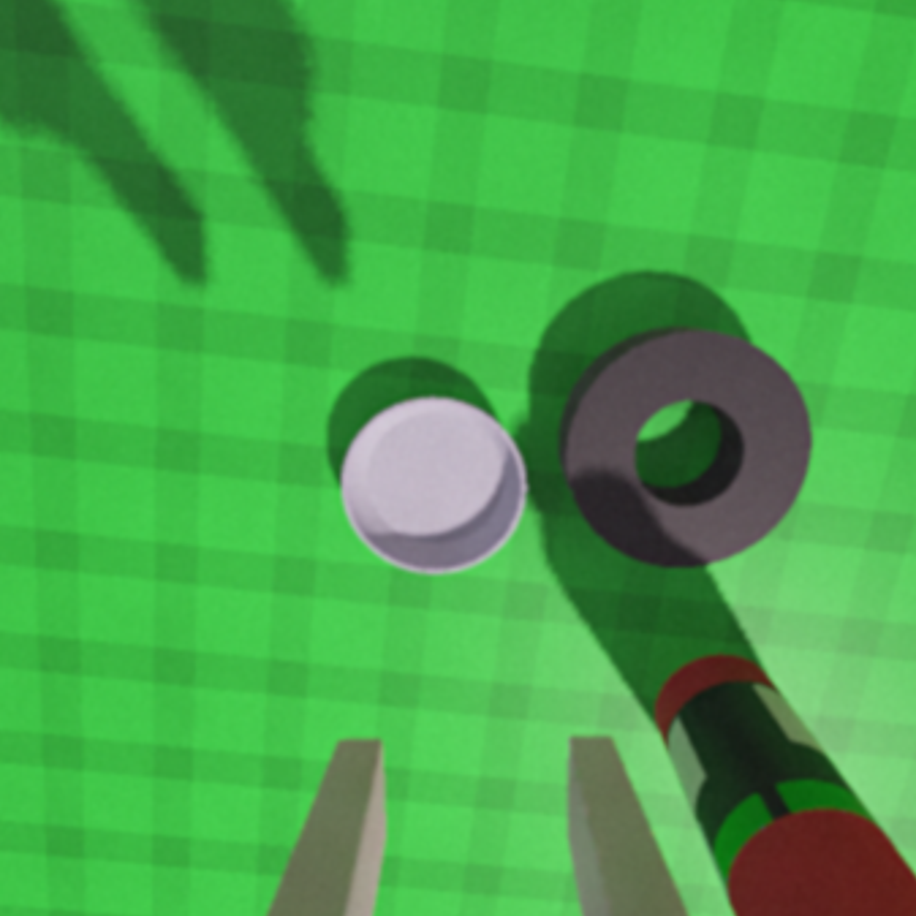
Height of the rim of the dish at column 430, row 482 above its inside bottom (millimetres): 10 millimeters
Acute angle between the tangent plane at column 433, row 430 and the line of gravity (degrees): 90°
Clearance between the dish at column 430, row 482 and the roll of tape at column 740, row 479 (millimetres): 12 millimeters
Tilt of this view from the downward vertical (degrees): 16°
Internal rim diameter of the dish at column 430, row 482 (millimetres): 53 millimeters
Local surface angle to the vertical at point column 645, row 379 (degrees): 90°
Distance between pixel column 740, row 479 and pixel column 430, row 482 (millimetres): 93 millimeters
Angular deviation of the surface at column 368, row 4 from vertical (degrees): 90°
